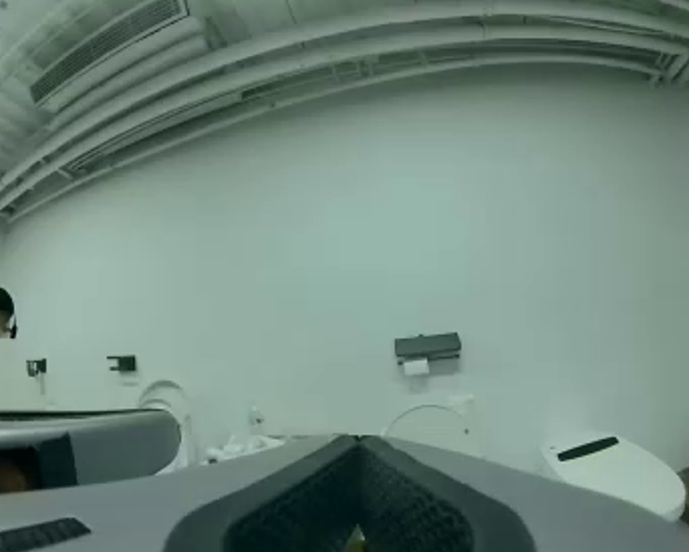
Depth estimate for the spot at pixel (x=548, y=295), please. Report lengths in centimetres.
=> 126 centimetres
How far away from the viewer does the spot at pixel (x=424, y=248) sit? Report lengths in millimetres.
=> 1418 millimetres
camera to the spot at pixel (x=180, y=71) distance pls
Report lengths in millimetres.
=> 1394 millimetres
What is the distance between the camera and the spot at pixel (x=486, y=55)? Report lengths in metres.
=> 1.42 metres
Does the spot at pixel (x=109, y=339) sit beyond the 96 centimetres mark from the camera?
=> yes
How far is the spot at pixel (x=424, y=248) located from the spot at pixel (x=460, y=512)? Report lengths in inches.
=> 56 inches
